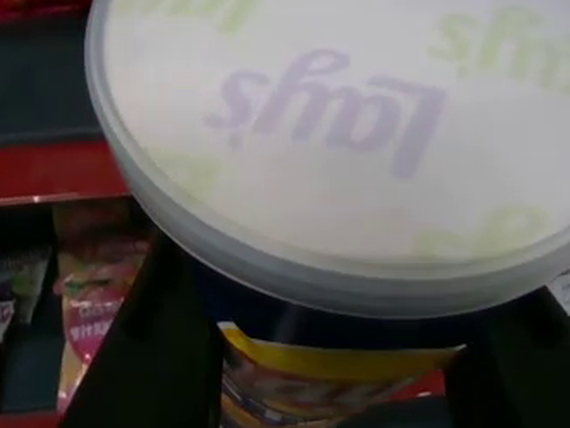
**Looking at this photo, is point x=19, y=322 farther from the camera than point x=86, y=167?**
Yes.

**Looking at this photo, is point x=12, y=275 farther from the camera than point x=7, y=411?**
Yes.

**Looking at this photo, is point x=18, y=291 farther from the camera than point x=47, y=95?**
Yes.

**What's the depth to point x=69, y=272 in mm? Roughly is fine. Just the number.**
771

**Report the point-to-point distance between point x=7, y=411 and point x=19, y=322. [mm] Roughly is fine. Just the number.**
114

